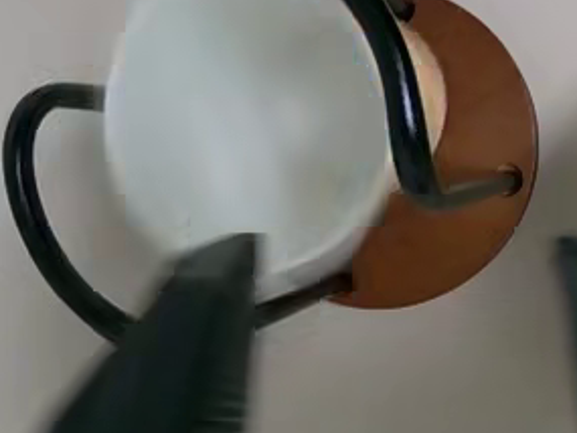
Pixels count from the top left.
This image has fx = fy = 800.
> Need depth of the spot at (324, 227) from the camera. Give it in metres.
The camera is 0.178 metres from the spot at (324, 227).
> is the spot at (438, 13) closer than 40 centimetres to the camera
Yes.
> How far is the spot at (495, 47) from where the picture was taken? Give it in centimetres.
24.0 centimetres, roughly.
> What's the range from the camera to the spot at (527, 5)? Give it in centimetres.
Around 24.2 centimetres.
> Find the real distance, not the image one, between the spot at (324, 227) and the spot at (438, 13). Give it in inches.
About 4.0 inches.
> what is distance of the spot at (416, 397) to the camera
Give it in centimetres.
26.0 centimetres or so.
